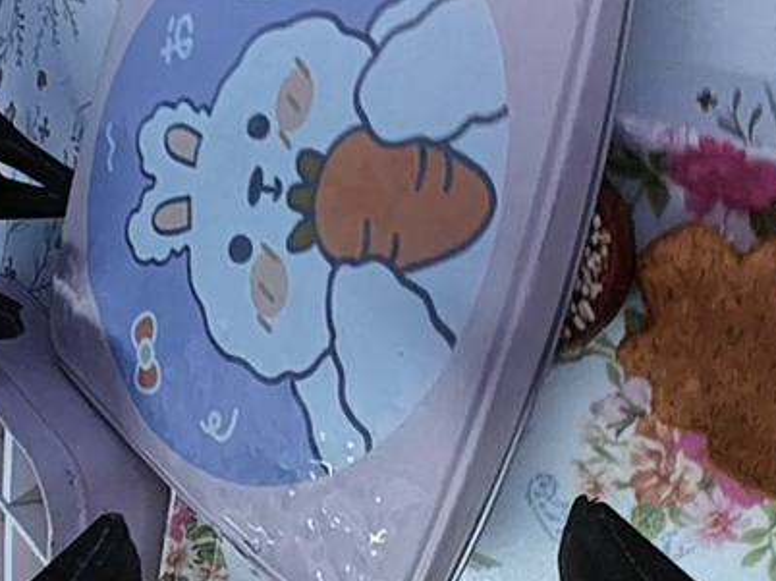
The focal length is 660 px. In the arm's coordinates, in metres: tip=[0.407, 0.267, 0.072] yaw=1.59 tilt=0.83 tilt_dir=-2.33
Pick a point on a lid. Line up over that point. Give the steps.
Lid: pixel (342, 195)
Where the gripper would land: (442, 498)
Offset right in the picture ~ -0.027 m
Offset up in the picture ~ 0.061 m
Picture right, in the arm's axes = (cos(yaw), sin(yaw)) = (cos(1.59), sin(1.59)) = (-0.019, 1.000)
Picture up, in the arm's axes = (-sin(yaw), cos(yaw)) = (-1.000, -0.019)
Move = offset right * picture right + offset up * picture up = -0.027 * (-0.019, 1.000) + 0.061 * (-1.000, -0.019) = (-0.060, -0.028) m
Goal = tip + move = (0.407, 0.267) + (-0.060, -0.028) = (0.347, 0.239) m
Length of the move = sqrt((-0.060)**2 + (-0.028)**2) = 0.066 m
Lined up already (within 0.02 m)? 0.066 >= 0.02, so no
